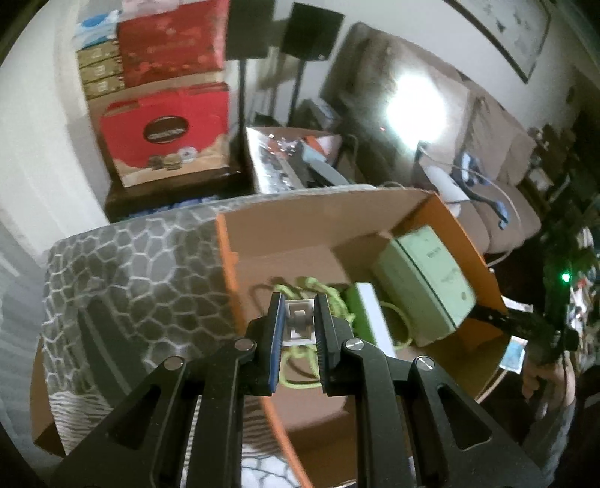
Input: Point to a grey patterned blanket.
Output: (131, 270)
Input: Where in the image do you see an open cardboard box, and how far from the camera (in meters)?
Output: (262, 240), 0.256 m
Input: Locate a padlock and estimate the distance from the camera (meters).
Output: No padlock visible
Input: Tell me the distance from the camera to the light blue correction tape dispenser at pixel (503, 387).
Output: Not found
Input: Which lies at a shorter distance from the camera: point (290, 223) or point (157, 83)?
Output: Point (290, 223)
